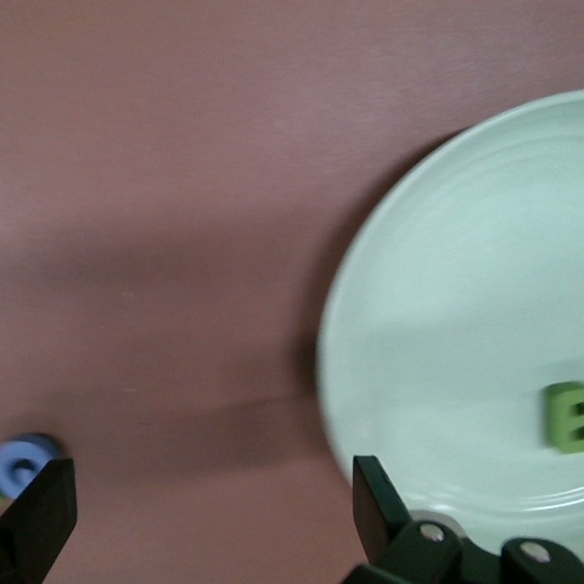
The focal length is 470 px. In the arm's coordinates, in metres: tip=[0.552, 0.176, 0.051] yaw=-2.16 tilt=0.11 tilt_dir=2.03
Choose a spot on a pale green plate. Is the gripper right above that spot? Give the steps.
Pale green plate: pixel (484, 316)
Where the gripper would land: (226, 398)
Error right in the picture ≈ 0.112 m
Error up in the picture ≈ 0.039 m
Picture right, in the arm's axes = (cos(yaw), sin(yaw)) = (cos(-2.16), sin(-2.16)) = (-0.556, -0.831)
Picture up, in the arm's axes = (-sin(yaw), cos(yaw)) = (0.831, -0.556)
Move = error right × picture right + error up × picture up = 0.112 × (-0.556, -0.831) + 0.039 × (0.831, -0.556) = (-0.030, -0.115) m
Target = tip + move = (0.552, 0.176) + (-0.030, -0.115) = (0.522, 0.061) m
Length of the move = √((-0.030)² + (-0.115)²) = 0.119 m
Lined up (within 0.02 m)? 0.119 ≥ 0.02, so no
